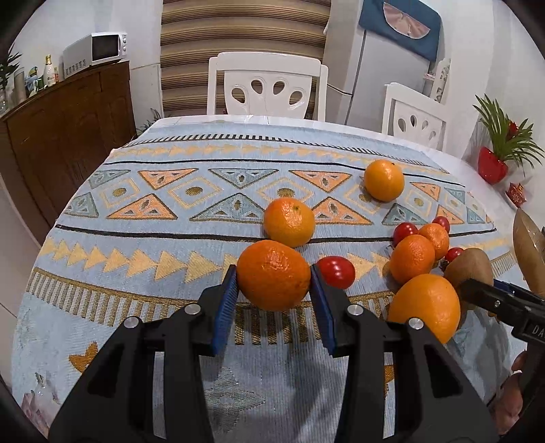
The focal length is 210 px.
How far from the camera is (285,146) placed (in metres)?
0.304

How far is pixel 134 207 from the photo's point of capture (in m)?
0.190

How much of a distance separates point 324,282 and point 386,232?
14.6 centimetres

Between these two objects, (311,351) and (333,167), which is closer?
(311,351)

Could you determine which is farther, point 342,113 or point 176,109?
point 176,109

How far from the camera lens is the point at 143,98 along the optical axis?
134.9 centimetres

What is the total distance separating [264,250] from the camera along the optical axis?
0.357ft

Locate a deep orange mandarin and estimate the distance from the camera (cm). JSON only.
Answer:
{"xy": [273, 273], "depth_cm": 10.1}

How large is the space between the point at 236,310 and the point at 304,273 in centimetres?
5.9

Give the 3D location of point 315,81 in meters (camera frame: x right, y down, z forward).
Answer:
(0.149, -0.478, 0.611)

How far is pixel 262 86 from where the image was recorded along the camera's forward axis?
0.556 meters

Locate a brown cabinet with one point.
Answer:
(68, 136)

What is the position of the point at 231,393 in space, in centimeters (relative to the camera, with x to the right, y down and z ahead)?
(-2.5, 10.5, 9.2)

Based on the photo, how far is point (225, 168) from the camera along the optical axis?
253 millimetres

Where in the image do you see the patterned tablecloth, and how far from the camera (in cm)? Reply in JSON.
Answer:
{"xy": [170, 211], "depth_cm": 19.2}

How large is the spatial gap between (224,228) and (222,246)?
0.83 inches

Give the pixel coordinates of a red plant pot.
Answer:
(492, 165)

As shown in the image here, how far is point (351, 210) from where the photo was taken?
8.79 inches

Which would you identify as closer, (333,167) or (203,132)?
(333,167)

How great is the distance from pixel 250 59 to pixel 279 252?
0.621 m

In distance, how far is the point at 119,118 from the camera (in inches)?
43.59
